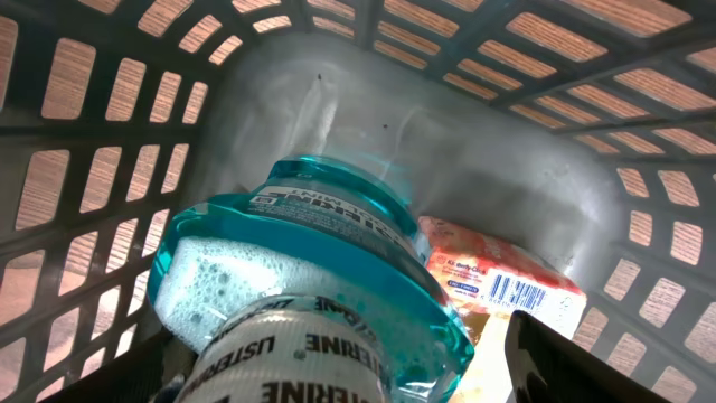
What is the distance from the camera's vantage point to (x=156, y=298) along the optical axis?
8.3 centimetres

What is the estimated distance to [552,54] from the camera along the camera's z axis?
10.6 cm

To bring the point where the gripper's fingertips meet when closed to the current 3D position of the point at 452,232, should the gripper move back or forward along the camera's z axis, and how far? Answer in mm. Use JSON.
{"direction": "forward", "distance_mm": 83}

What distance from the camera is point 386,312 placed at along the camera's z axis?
8.2cm

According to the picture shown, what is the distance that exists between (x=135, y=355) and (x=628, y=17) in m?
0.122

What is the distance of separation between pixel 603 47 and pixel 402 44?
76 millimetres

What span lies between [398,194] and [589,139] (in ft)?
0.316

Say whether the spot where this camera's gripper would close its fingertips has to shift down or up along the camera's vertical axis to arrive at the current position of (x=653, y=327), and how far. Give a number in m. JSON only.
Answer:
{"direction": "down", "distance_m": 0.024}

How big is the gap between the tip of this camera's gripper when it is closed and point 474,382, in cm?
14.7

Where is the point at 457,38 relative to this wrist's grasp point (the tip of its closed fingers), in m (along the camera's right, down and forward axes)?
(0.034, -0.089, 0.026)

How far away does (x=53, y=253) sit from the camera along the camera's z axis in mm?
126

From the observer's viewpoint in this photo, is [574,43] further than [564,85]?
No

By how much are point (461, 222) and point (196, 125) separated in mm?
150

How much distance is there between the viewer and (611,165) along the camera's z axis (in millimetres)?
182

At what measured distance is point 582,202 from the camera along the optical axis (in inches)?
7.92

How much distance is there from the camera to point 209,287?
0.258 feet

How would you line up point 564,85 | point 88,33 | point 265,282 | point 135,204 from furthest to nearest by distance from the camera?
point 135,204, point 564,85, point 88,33, point 265,282

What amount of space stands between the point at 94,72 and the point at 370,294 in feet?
0.349

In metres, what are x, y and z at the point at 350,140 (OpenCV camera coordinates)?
(-0.004, -0.033, 0.196)

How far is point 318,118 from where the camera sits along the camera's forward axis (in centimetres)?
19.2

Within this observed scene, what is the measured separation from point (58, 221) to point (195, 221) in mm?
77

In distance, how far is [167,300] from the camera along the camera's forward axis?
3.15 inches

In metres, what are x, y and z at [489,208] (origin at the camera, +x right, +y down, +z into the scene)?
(0.074, 0.004, 0.207)

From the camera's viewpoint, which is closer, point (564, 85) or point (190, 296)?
point (190, 296)

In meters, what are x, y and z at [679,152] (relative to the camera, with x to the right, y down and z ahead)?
(0.123, -0.019, 0.138)

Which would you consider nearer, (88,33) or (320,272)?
(320,272)

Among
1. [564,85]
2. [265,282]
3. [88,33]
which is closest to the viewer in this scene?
[265,282]
